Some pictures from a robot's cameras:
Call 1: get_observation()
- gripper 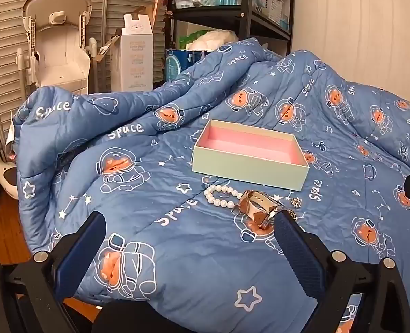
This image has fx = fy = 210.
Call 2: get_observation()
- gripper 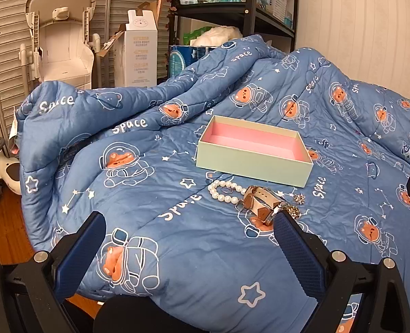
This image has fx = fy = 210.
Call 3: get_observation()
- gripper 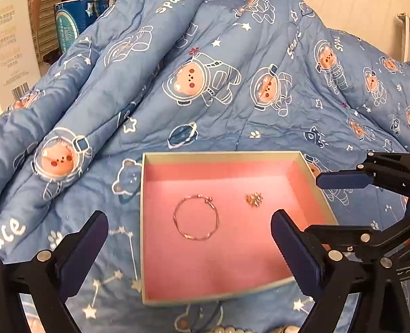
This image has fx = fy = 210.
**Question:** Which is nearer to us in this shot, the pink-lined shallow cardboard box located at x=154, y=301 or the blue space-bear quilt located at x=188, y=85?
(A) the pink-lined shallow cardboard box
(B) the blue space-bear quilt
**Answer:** A

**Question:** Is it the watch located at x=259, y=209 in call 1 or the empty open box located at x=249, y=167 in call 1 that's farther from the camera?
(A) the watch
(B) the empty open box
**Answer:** B

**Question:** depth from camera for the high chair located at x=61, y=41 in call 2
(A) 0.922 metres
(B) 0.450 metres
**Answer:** A

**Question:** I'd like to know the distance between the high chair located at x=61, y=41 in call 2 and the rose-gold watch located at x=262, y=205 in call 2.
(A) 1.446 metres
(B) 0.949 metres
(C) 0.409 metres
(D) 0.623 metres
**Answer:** A

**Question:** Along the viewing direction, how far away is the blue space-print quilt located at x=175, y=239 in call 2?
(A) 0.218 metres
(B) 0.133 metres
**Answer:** A

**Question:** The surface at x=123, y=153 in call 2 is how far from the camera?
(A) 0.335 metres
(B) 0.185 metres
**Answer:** A

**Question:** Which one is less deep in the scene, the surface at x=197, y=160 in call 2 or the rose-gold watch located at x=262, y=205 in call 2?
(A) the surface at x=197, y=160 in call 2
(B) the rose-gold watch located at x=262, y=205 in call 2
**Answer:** B

